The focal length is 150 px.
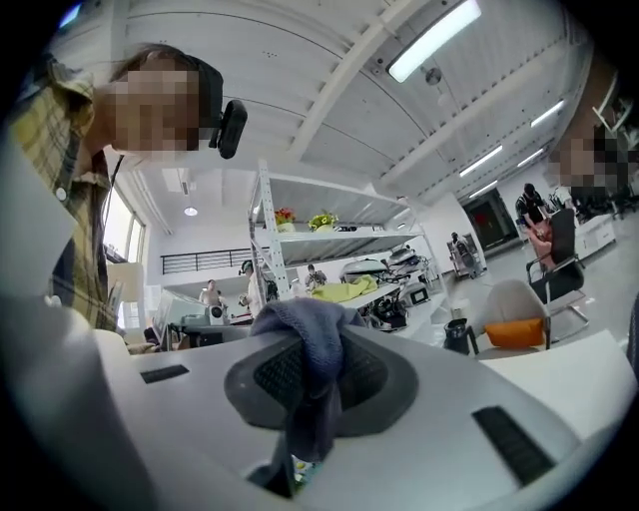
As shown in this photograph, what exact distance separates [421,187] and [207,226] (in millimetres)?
8363

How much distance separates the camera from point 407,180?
3.170 m

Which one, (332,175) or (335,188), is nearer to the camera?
(335,188)

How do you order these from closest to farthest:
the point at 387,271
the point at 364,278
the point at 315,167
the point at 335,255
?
the point at 364,278, the point at 387,271, the point at 335,255, the point at 315,167

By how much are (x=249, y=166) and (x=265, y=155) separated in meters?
0.240

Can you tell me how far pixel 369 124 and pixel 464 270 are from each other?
502.3cm

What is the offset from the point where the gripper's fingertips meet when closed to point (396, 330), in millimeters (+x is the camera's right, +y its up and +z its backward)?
(575, -584, -944)

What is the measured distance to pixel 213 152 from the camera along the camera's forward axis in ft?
4.137

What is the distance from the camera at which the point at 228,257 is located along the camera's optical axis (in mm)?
6038

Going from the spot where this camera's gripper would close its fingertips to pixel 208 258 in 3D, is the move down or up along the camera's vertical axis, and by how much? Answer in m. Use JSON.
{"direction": "down", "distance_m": 0.304}

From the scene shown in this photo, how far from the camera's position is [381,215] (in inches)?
78.39

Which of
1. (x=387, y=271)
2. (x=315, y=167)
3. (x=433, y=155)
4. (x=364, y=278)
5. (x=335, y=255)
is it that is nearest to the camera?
(x=364, y=278)

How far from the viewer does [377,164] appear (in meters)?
2.476

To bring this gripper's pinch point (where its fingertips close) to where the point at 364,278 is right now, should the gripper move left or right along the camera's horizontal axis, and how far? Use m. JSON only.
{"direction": "right", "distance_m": 0.275}

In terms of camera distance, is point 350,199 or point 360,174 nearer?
point 350,199

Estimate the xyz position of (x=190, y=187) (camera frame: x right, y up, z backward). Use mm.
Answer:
(-4788, 2259, -4056)

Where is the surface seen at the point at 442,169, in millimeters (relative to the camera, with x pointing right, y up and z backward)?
(2902, 2018, -2899)

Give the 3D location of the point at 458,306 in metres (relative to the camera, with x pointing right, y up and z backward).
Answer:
(1.636, -0.690, -1.428)

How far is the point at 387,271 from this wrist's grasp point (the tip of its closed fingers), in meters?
1.213

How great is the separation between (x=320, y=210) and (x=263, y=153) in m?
1.057

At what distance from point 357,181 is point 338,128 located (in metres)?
0.961

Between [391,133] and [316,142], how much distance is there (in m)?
1.168

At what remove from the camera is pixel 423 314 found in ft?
3.968

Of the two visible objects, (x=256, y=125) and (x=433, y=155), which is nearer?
(x=256, y=125)

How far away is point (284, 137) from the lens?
5.185ft

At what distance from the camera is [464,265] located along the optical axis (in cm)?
378.7

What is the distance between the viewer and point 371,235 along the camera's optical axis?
3.707ft
